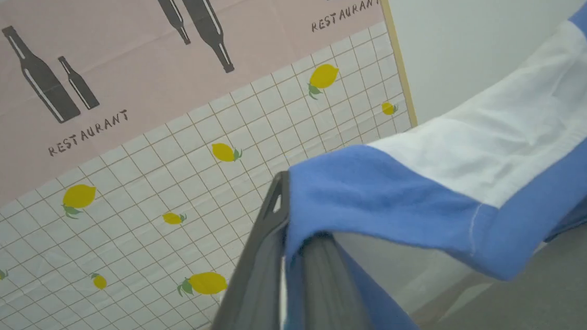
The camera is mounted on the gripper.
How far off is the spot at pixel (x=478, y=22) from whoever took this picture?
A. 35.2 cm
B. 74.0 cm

B

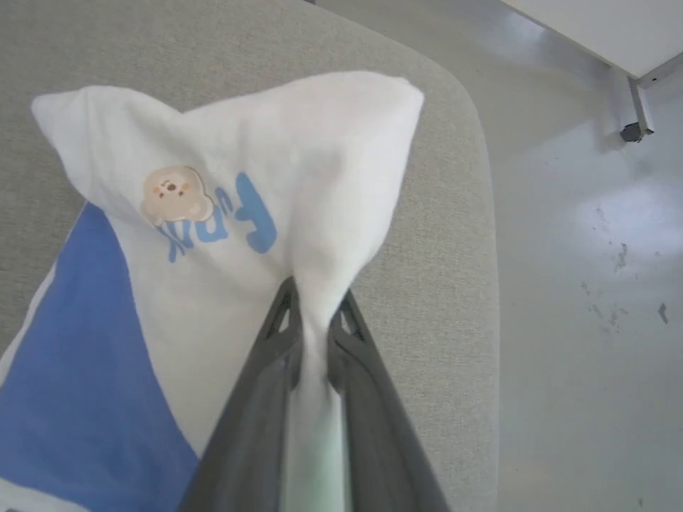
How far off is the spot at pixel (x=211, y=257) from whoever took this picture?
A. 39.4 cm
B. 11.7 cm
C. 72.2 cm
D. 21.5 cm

B

